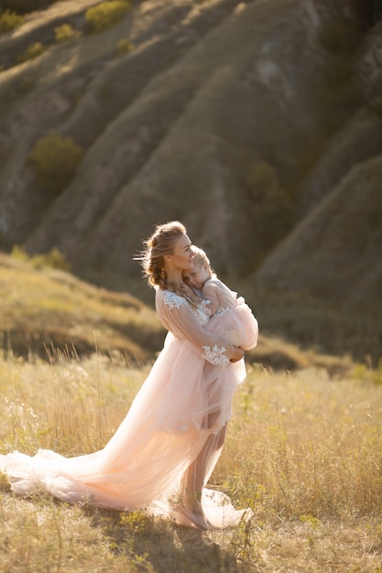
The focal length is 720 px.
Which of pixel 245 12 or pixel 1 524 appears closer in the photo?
pixel 1 524

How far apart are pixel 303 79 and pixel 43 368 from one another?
39.1 meters

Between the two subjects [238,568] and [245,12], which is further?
[245,12]

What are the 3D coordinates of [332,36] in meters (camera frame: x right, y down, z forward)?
(8.68, -15.42, 44.34)

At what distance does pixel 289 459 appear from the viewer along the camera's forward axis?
6.18 m

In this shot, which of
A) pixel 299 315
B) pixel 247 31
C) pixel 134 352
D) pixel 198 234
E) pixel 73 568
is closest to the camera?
pixel 73 568

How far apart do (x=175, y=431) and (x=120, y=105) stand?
1684 inches

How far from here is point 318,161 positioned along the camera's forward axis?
41500mm

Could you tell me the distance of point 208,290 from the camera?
17.3 feet

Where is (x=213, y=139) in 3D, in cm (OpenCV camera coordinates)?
(131, -839, 4112)

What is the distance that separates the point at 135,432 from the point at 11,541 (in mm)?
1215

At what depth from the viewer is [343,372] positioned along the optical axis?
21609 mm

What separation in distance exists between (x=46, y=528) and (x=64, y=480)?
34.2 inches

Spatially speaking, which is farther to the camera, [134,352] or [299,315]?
[299,315]

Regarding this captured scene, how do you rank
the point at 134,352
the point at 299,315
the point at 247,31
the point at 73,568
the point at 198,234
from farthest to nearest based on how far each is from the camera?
the point at 247,31
the point at 198,234
the point at 299,315
the point at 134,352
the point at 73,568

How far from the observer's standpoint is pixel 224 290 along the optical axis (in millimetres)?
5281

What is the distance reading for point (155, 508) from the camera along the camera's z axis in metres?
5.44

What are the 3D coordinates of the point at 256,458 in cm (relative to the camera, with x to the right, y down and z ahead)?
(58, 154, 645)

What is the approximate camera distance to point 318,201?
131 ft

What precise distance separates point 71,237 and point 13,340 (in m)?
24.2

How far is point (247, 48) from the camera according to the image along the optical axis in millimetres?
45219

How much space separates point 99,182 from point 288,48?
1458 centimetres

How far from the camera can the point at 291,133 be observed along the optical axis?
1673 inches
